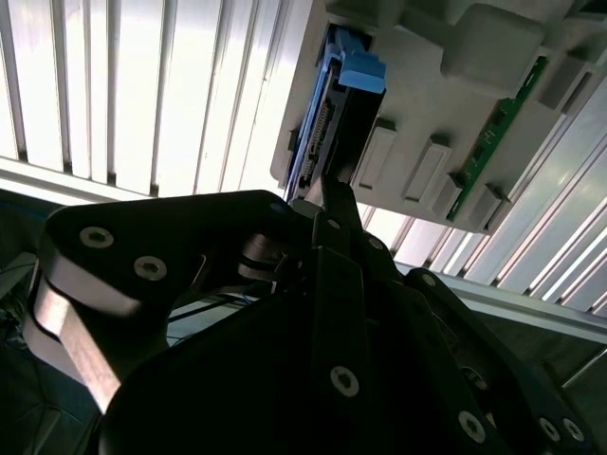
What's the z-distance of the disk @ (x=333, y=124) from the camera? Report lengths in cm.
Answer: 15.1
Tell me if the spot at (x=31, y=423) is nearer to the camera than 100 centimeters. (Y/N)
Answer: N
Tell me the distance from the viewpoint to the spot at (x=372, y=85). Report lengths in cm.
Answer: 13.2
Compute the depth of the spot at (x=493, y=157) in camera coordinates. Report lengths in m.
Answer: 0.308
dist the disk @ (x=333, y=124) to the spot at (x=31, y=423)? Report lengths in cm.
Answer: 276.0
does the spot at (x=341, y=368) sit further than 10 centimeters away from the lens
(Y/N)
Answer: N
